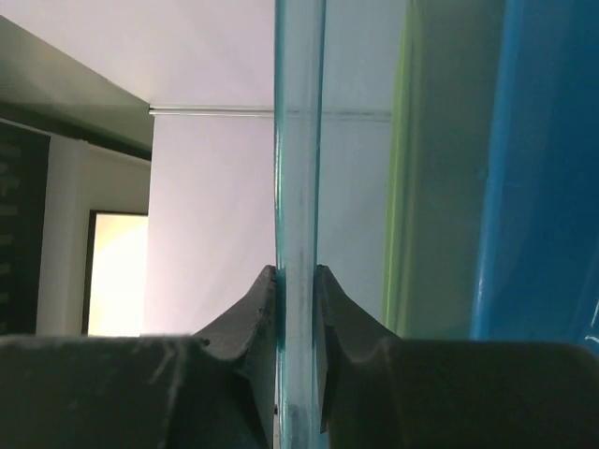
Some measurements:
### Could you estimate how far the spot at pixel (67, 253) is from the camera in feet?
4.8 feet from the camera.

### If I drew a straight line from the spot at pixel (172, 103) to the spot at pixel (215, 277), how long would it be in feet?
The distance is about 1.8 feet.

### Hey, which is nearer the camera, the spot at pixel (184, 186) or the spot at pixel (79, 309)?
The spot at pixel (184, 186) sits closer.

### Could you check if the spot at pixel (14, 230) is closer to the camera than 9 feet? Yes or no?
yes

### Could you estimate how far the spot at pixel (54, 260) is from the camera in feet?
4.9 feet or so.

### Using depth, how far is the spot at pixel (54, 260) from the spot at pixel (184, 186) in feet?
That's roughly 2.5 feet.

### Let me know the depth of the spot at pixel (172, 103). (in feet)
Around 3.6 feet.

